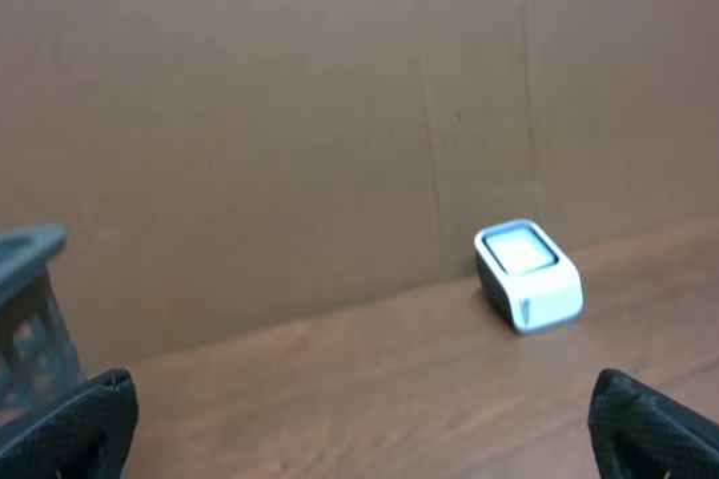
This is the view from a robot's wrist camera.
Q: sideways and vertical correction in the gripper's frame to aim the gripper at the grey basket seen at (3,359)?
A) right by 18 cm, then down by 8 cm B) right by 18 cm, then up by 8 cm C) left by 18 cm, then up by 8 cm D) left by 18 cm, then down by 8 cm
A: D
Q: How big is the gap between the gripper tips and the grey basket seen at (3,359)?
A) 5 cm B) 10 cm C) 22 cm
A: C
